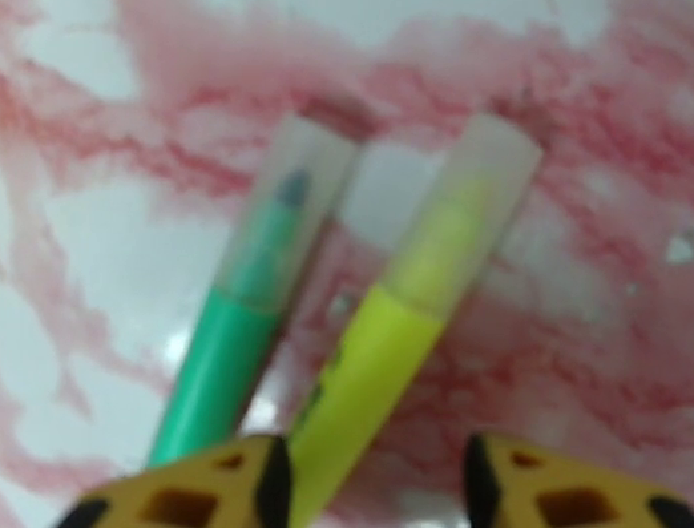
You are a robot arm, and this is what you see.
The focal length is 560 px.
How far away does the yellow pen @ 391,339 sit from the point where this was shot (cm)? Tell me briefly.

It's 9.6 centimetres away.

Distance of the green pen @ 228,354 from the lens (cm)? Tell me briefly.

The depth is 10.4 centimetres.

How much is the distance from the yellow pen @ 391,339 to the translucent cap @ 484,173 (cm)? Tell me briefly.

3.5 centimetres

